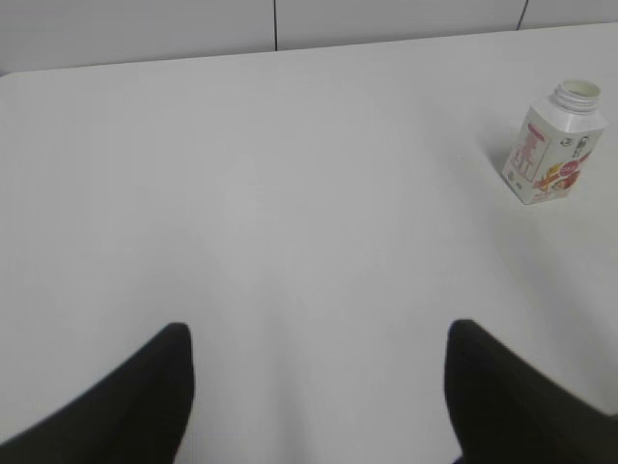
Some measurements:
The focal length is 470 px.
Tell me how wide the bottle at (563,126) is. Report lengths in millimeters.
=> 63 millimeters
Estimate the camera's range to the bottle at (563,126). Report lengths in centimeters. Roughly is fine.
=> 41 centimeters
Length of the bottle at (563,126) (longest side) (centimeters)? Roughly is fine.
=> 12 centimeters
